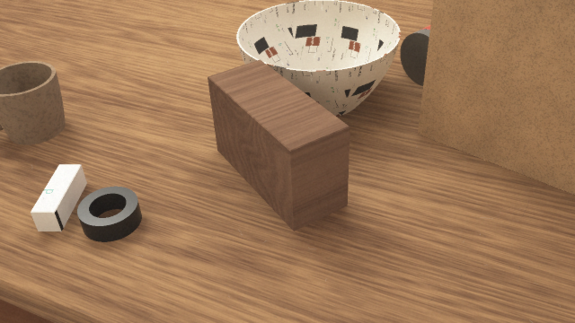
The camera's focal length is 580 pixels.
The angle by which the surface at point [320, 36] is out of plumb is 26 deg.
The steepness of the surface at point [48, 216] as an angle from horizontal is 88 deg.
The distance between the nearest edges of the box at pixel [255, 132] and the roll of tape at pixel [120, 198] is 99mm.
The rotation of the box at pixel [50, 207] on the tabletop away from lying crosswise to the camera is 86 deg.
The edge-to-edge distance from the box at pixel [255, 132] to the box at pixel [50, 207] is 130mm.
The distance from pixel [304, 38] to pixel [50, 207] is 360mm.
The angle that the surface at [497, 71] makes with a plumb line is 0 deg.
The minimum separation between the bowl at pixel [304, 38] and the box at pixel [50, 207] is 193mm.
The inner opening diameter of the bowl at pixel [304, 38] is 172mm.
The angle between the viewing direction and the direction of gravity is 52 deg.
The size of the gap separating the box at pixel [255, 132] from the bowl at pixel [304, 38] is 5mm.
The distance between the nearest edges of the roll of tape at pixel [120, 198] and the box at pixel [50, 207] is 15mm.
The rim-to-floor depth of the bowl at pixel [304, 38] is 74mm.
